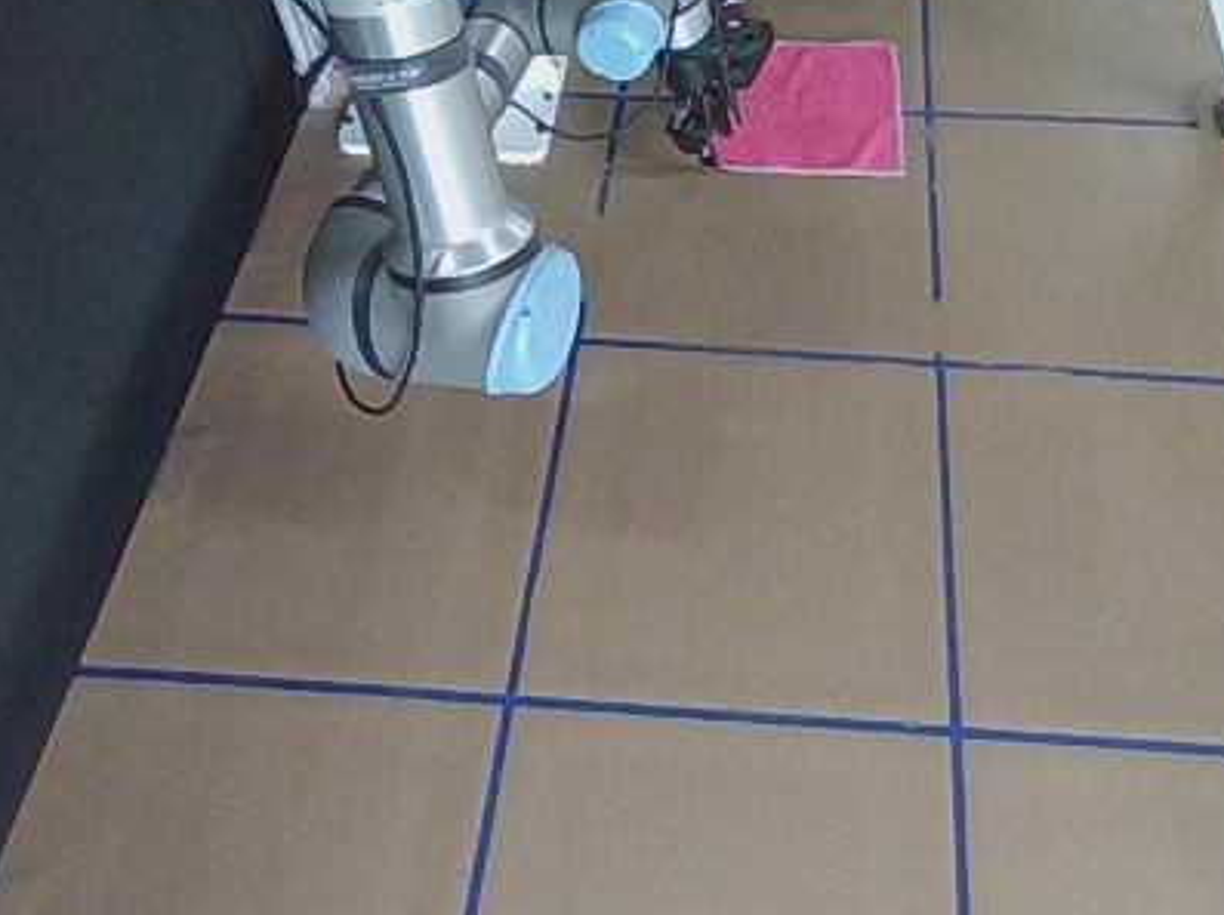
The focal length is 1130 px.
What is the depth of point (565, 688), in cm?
103.0
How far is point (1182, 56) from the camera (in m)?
1.524
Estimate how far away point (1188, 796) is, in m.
0.974
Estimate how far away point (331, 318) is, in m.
0.888
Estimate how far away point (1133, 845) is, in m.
0.950
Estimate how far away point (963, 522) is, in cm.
112.3
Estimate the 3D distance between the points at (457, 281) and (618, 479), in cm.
38.3
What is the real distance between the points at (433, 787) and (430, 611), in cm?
16.3
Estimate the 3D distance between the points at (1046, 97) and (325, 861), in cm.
120.5
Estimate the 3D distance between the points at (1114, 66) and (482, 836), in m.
1.222
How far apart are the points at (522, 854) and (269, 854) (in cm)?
21.2
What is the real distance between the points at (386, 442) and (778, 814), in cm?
54.7
